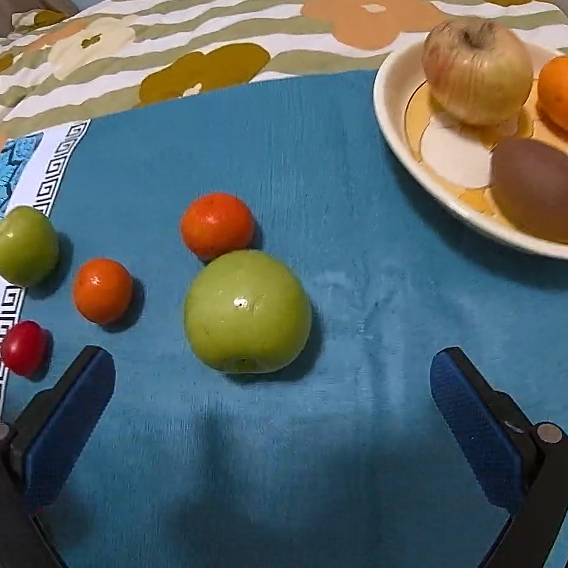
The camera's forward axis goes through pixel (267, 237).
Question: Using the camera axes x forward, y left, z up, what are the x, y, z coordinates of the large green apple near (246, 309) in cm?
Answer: 14.1, 0.9, -2.4

